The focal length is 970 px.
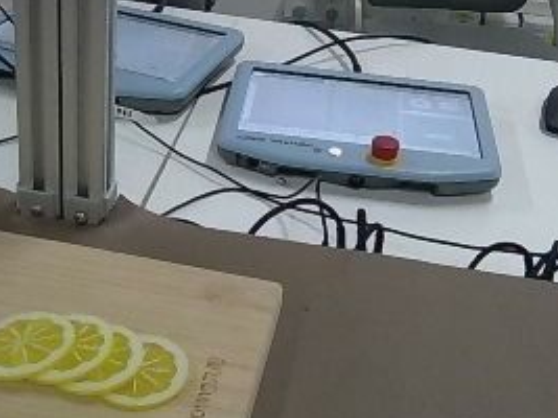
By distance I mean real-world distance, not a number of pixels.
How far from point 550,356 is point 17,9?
1.361 feet

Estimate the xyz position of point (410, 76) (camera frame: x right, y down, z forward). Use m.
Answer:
(0.169, -0.170, 1.232)

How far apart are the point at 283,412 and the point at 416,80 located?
26.41 inches

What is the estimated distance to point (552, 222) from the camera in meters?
0.974

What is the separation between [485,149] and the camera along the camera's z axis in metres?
1.029

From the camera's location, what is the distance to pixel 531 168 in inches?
42.05

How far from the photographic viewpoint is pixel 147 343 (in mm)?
577

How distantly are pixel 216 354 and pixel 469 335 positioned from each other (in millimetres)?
177

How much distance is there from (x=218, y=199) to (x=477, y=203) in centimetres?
26.6

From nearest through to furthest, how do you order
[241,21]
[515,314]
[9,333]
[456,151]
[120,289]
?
1. [9,333]
2. [120,289]
3. [515,314]
4. [456,151]
5. [241,21]

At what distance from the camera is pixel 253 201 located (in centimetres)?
95.1

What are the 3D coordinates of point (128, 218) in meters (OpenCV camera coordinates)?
(-0.110, 0.007, 0.706)

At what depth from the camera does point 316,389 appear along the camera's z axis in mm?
590

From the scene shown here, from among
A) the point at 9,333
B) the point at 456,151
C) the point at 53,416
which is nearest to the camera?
the point at 53,416

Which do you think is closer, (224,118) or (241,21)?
(224,118)

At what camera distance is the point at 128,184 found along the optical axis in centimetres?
95.9

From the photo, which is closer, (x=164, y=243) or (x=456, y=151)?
(x=164, y=243)

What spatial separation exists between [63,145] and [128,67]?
0.471m

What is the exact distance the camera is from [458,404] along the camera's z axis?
23.32 inches

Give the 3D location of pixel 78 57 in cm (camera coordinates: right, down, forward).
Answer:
(-13.1, -9.9, 63.2)

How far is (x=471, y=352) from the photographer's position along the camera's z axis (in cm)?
63.3

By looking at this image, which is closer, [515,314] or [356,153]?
[515,314]

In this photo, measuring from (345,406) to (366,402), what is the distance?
1.4cm
